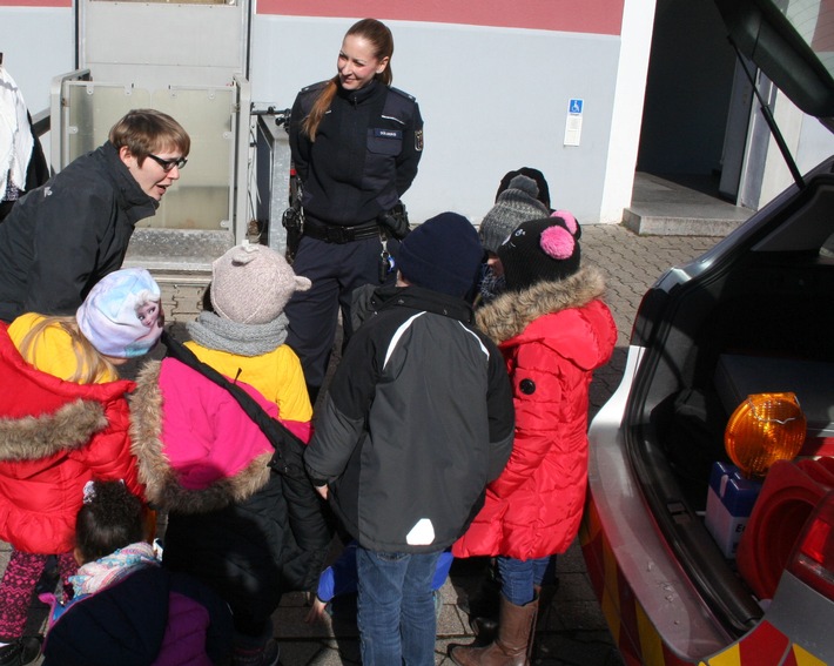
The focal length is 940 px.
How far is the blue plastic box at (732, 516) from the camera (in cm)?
267.0
